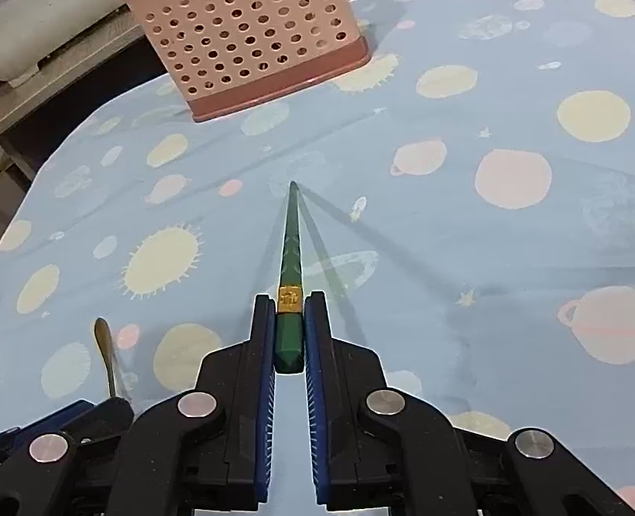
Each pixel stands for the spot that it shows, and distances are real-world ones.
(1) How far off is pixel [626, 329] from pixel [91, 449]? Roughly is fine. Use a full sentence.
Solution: The real-world distance between pixel [91, 449] and pixel [626, 329] is approximately 21 centimeters.
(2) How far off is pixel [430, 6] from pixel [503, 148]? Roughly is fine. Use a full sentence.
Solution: The real-world distance between pixel [503, 148] and pixel [430, 6] is approximately 25 centimeters.
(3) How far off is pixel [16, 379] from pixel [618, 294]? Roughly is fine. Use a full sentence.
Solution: The real-world distance between pixel [618, 294] and pixel [16, 379] is approximately 39 centimeters.
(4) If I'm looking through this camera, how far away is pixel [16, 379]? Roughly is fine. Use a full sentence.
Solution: Looking through the camera, pixel [16, 379] is about 30 centimeters away.
